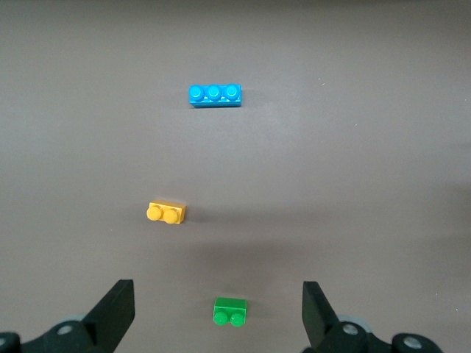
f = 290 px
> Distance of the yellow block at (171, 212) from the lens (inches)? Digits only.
20.7
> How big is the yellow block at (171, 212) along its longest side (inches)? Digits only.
2.7
